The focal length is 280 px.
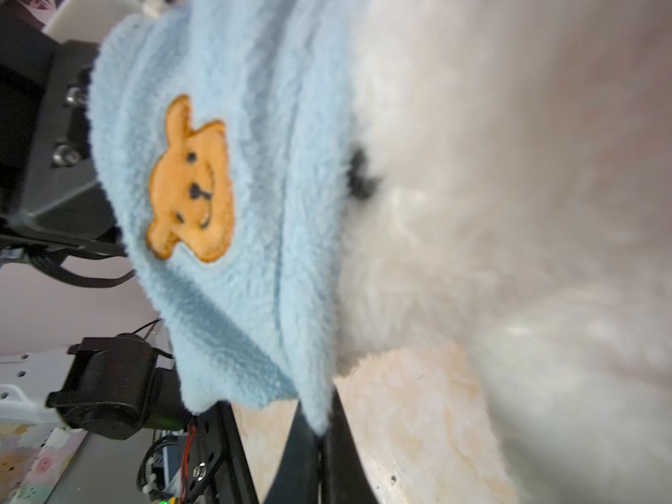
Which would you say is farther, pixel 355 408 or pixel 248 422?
pixel 248 422

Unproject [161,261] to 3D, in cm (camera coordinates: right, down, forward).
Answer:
(-4.4, 0.2, 6.9)

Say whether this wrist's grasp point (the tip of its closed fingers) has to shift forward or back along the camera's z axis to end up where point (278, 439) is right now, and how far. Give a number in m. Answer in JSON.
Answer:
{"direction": "forward", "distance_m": 0.183}

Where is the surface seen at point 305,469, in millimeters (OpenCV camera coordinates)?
(-7, 44, 63)

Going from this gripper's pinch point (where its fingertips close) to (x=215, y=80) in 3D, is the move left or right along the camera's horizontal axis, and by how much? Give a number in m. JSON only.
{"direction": "left", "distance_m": 0.017}

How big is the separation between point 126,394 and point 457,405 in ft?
1.00

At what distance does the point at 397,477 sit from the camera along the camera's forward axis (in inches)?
8.07

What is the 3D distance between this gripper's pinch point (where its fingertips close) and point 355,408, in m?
0.17

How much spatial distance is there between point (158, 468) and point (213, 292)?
0.45 meters

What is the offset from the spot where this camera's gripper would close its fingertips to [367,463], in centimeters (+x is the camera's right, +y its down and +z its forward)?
(3.0, 10.2, 12.4)

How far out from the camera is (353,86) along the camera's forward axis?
0.05 metres

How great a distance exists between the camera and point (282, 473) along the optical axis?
0.205 feet

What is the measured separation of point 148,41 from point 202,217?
1.69 inches

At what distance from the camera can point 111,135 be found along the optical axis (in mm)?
66

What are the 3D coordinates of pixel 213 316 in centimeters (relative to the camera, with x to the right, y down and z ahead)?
(-3.1, 1.5, 6.9)

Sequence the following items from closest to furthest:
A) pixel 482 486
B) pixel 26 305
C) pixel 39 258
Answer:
pixel 39 258 < pixel 482 486 < pixel 26 305

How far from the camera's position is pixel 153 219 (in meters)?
0.07

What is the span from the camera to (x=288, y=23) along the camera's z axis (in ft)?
0.16

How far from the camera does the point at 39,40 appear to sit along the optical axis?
9.0cm

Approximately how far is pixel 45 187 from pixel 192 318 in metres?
0.07

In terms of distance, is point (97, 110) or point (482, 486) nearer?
point (97, 110)

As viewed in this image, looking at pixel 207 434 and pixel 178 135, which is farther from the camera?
pixel 207 434

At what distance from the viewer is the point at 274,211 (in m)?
0.06

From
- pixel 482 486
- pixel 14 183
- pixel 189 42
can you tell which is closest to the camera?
pixel 189 42

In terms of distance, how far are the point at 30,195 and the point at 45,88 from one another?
0.124ft

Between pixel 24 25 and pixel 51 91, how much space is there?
0.072 feet

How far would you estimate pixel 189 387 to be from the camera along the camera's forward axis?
82 millimetres
